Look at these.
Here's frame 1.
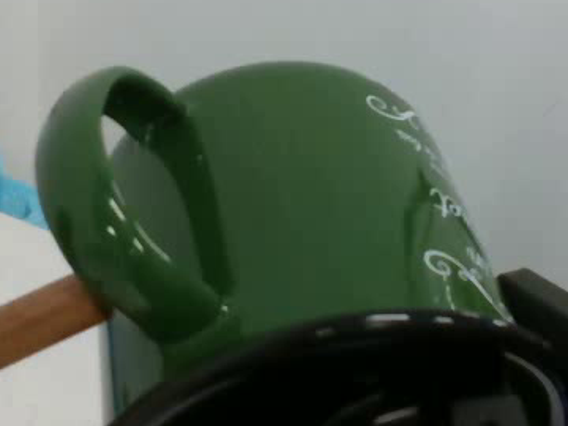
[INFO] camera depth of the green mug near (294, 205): 154 mm
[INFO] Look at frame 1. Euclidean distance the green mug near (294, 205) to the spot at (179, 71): 890 mm
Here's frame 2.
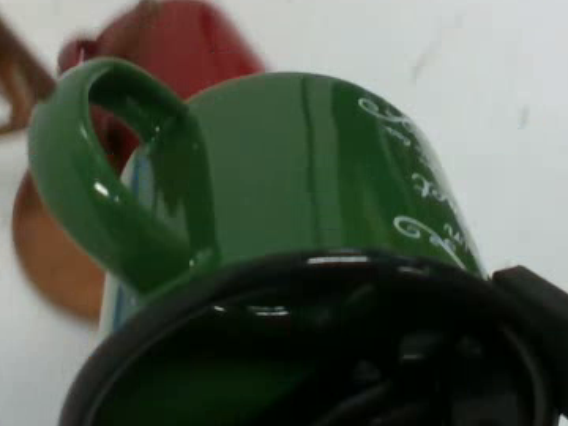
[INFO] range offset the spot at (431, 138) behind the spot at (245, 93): 357 mm
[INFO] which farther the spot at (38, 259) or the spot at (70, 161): The spot at (38, 259)
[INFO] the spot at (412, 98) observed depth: 565 mm
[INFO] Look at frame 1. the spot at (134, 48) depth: 1024 mm
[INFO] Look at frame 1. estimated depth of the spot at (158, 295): 135 mm
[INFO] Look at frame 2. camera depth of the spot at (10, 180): 592 mm
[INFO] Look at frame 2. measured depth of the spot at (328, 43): 590 mm
